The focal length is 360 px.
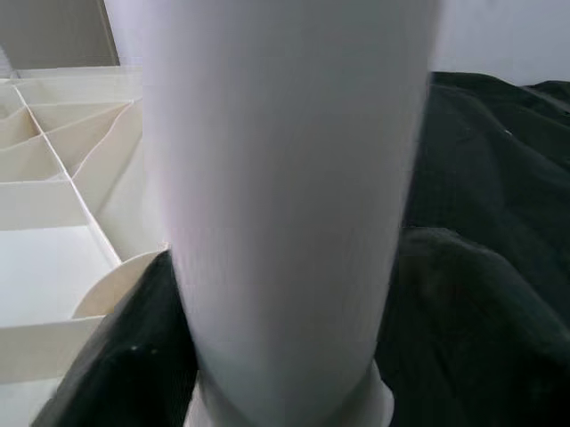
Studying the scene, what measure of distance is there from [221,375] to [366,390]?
2.6cm

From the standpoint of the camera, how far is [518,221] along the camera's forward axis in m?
0.22

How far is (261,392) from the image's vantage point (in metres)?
0.06

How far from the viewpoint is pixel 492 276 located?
0.06 m

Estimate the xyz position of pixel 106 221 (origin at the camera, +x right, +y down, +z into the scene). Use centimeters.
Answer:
(-10.5, 0.7, 21.1)

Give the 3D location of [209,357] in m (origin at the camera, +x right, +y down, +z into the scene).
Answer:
(-0.013, 0.026, 0.062)

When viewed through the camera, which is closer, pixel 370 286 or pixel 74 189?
pixel 370 286

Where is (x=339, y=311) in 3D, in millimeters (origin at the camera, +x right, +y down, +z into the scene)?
(8, 16, 56)

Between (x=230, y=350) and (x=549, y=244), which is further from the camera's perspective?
(x=549, y=244)

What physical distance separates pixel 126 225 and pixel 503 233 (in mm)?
222

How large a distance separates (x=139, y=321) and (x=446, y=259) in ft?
0.18

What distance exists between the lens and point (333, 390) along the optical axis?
6.2 centimetres

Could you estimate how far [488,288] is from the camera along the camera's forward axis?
0.06 m

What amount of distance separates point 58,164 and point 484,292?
1.000 ft

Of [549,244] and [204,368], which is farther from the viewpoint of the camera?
[549,244]

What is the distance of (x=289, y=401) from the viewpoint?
2.41 inches

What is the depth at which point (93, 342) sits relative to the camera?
0.06m

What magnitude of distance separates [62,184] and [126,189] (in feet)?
0.12

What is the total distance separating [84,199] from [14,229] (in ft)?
0.13

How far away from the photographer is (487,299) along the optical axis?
6.2 centimetres

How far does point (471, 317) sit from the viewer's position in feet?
0.21
